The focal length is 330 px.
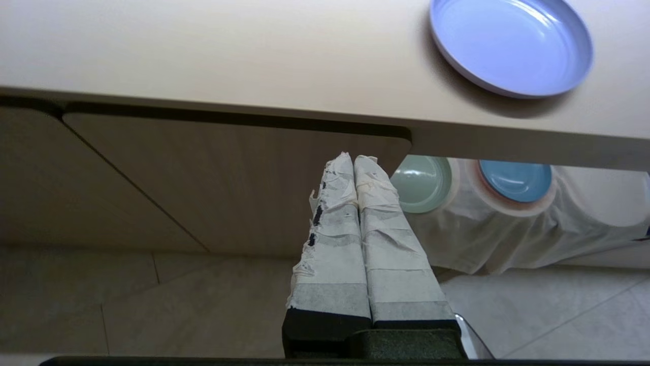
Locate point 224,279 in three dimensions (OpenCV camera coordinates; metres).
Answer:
(-0.356, 0.319, 1.150)

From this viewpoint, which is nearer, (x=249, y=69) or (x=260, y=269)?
(x=249, y=69)

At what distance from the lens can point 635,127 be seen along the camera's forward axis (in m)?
0.373

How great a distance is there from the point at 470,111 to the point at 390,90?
9.0cm

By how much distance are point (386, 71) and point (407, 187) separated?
17.06 inches

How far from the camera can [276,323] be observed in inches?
43.20

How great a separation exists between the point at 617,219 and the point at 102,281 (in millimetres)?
1538

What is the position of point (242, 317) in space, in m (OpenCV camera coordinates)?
(-0.281, 0.435, 1.102)

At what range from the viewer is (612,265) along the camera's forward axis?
1.227m

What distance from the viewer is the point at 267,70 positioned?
341 mm

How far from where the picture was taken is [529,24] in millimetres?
409

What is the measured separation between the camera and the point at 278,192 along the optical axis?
53.0cm

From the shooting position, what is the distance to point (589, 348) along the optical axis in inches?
45.72

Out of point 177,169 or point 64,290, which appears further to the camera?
point 64,290

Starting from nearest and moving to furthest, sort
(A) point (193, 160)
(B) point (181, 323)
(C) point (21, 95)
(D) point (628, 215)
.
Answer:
(C) point (21, 95) → (A) point (193, 160) → (D) point (628, 215) → (B) point (181, 323)

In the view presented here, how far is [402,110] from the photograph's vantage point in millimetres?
344

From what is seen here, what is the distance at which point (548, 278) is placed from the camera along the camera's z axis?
4.044 feet

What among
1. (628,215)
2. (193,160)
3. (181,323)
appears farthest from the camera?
(181,323)

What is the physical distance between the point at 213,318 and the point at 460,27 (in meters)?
1.088

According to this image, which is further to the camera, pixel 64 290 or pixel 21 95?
pixel 64 290

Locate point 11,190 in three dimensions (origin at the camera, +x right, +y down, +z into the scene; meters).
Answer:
(-0.549, 0.006, 0.570)

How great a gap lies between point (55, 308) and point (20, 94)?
110.3 centimetres

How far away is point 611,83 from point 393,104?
278 millimetres
